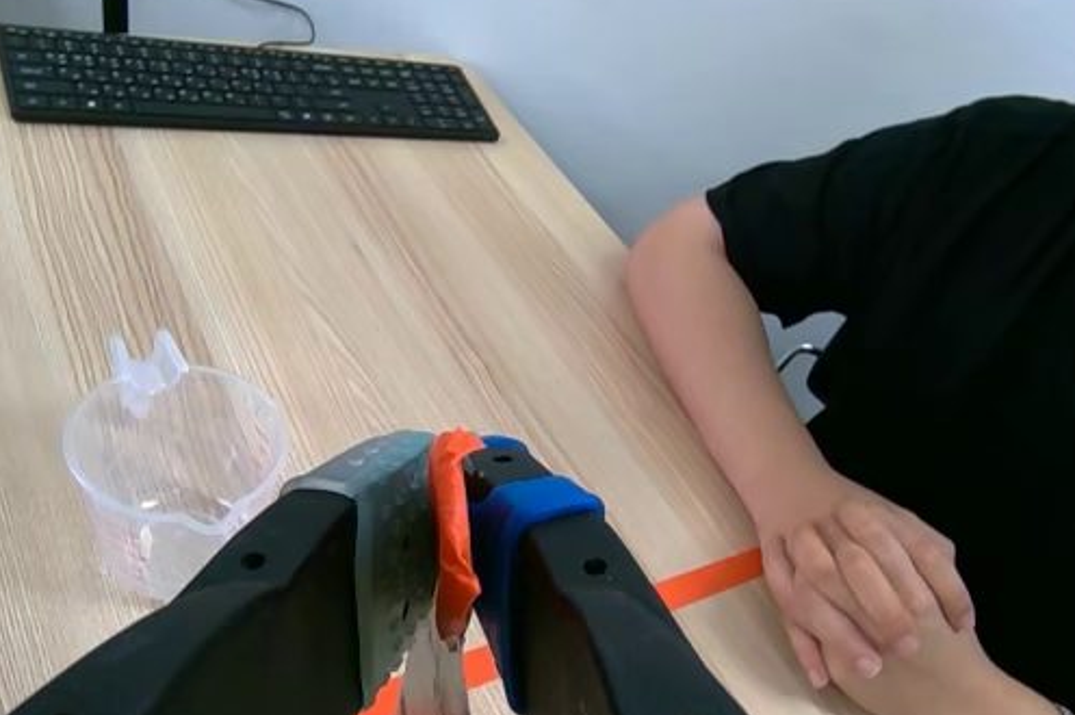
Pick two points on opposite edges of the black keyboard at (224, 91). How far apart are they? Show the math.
Real span ≈ 41.2 cm
Edges: (3, 72), (487, 114)
Apparent span = √((487 − 3)² + (114 − 72)²) = 486 px
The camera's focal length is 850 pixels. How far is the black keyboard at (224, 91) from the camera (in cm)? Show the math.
Depth = focal length × real span / apparent span = 850 × 41.2 / 486 = 72.1 cm
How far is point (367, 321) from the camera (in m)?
0.60
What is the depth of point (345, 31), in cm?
92.7
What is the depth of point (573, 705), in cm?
8.4
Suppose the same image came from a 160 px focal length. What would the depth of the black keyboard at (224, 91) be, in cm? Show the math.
Depth = focal length × real span / apparent span = 160 × 41.2 / 486 = 13.6 cm
